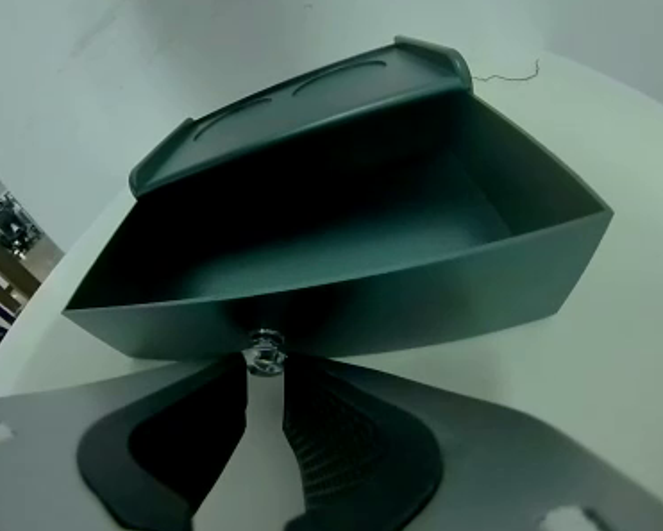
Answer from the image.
proximity winner the box lid at column 297, row 108 vs pixel column 58, row 151 - The box lid at column 297, row 108
pixel column 113, row 370 depth (from camera) - 16.8 cm
closer to viewer pixel column 100, row 115 vs pixel column 379, row 99 - Pixel column 379, row 99
